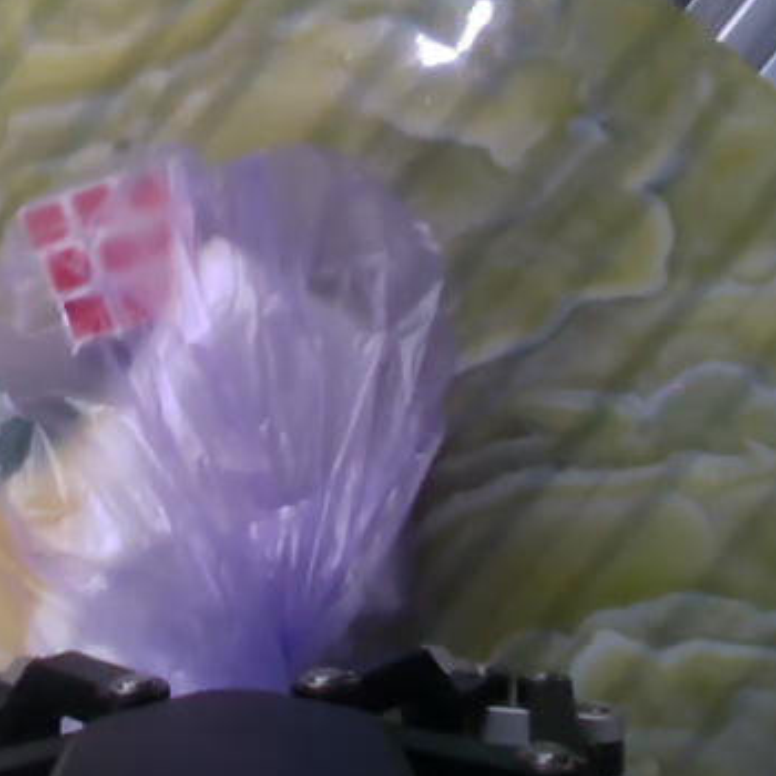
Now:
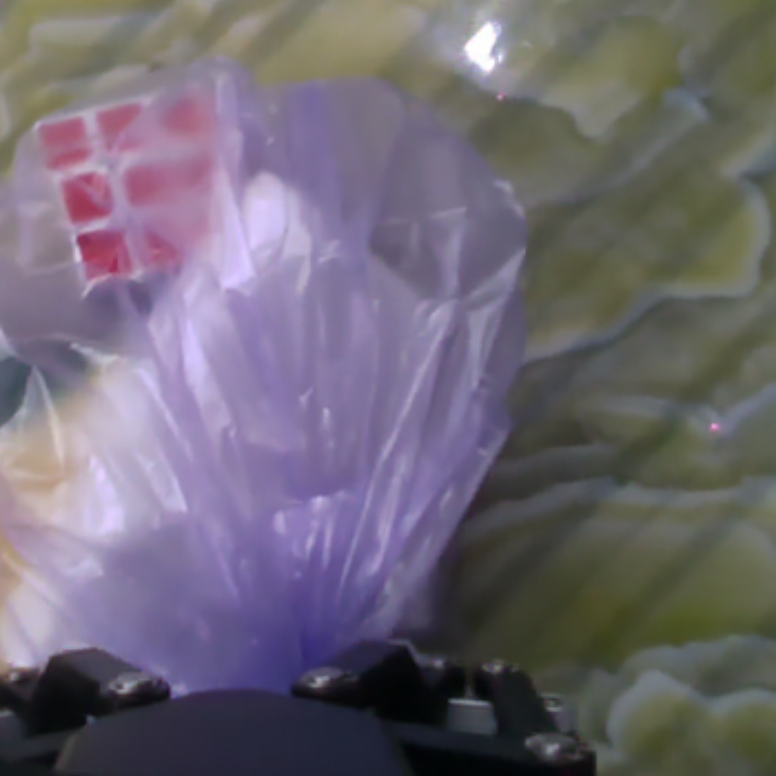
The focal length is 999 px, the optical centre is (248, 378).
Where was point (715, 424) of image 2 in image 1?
[639, 409]
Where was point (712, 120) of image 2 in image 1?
[612, 142]
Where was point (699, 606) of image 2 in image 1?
[640, 570]
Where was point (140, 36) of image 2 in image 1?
[104, 117]
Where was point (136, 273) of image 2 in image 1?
[116, 331]
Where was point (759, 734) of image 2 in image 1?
[704, 678]
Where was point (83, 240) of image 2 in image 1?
[69, 306]
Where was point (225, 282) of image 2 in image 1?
[188, 338]
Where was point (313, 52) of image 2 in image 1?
[256, 115]
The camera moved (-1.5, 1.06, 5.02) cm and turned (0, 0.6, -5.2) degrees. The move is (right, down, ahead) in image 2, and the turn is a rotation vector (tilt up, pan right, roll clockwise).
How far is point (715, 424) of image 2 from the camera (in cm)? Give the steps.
In image 1: (639, 409)
Lens distortion: small
Corrected for the turn = (639, 409) rotated by (0, -0.6, 5.2) degrees = (623, 444)
Disparity in x = 623 - 715 = -92 px
Pixels from centre = 623 - 248 = 375 px
Depth = (focal length × move right - pixels from centre × move ahead) / disparity = (999 × (-1.5) - 375 × 5.02) / (-92) = (-1498.5 - 1882.5) / (-92) = -3381 / (-92) = 36.8 cm
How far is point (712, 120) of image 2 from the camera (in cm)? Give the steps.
In image 1: (612, 142)
Lens distortion: small
Corrected for the turn = (612, 142) rotated by (0, -0.6, 5.2) degrees = (620, 176)
Disparity in x = 620 - 712 = -92 px
Pixels from centre = 620 - 248 = 372 px
Depth = (focal length × move right - pixels from centre × move ahead) / disparity = (999 × (-1.5) - 372 × 5.02) / (-92) = (-1498.5 - 1867.44) / (-92) = -3365.94 / (-92) = 36.6 cm
